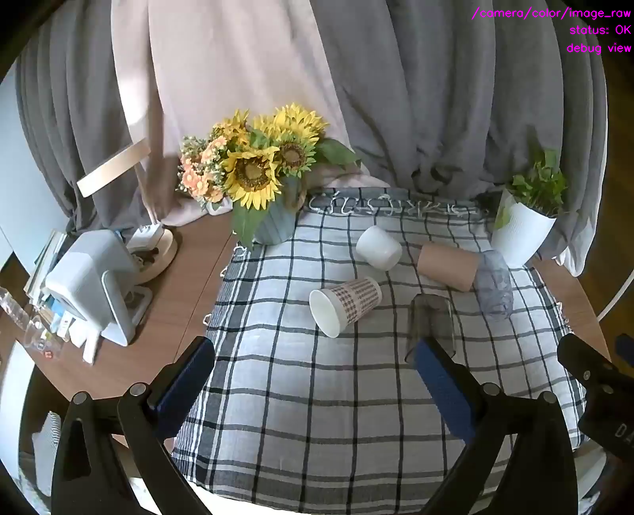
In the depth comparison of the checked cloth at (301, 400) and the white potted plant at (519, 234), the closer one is the checked cloth.
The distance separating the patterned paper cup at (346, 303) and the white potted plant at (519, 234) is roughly 393 millimeters.
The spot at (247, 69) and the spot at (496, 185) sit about 680 millimeters from each other.
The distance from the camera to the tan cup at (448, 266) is 369 millimeters.
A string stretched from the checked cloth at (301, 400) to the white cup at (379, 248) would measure 273 millimeters.
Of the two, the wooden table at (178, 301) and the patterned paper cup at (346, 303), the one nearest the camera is the patterned paper cup.
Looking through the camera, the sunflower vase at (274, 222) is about 461 millimeters away.
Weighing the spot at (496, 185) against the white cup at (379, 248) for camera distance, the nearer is the white cup at (379, 248).
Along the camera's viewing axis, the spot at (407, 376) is 300 millimeters out.
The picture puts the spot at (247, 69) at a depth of 359 millimeters.
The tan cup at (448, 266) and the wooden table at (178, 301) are 504 millimeters apart.
